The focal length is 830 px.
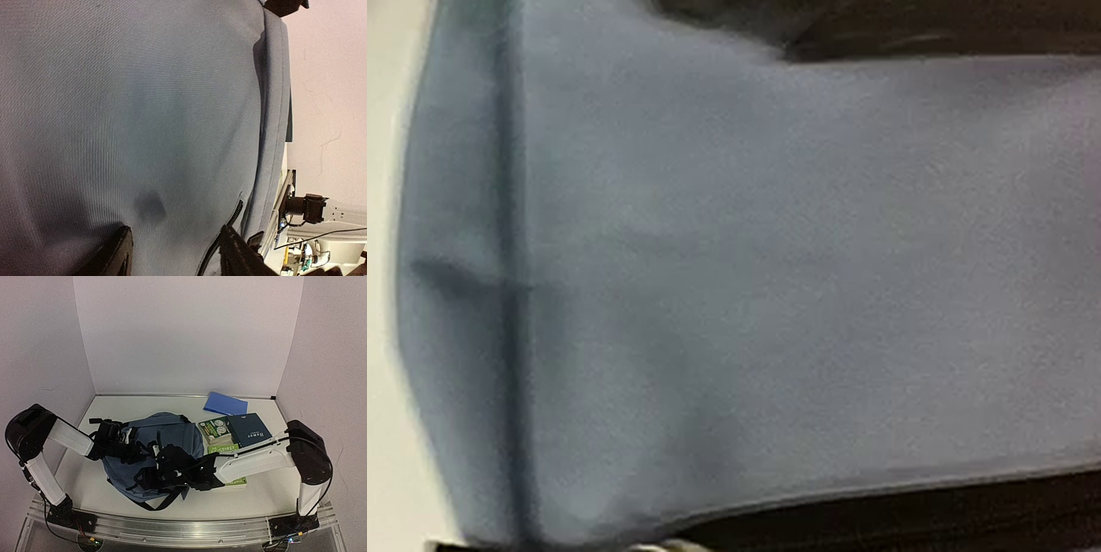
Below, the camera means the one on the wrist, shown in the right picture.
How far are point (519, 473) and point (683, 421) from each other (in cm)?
4.3

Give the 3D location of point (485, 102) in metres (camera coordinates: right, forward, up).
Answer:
(-0.069, 0.221, 0.049)

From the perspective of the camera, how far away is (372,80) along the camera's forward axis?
0.990 ft

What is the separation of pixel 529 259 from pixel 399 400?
75mm

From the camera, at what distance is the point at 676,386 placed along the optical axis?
0.198 metres

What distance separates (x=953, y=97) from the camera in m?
0.192

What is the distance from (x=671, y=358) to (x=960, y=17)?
11.9 cm

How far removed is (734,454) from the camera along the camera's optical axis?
0.619ft

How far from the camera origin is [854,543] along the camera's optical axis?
6.64 inches

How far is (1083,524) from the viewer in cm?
15.2

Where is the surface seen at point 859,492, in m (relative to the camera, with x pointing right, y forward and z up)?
(0.028, 0.174, -0.046)

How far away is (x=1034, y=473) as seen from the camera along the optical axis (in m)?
0.160

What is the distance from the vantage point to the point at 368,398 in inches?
9.93

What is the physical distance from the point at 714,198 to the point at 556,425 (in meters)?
0.069

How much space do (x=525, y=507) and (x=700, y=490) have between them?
1.73 inches

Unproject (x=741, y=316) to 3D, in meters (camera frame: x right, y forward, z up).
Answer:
(0.002, 0.199, -0.010)

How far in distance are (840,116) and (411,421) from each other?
0.513 feet

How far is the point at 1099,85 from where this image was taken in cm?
17.8
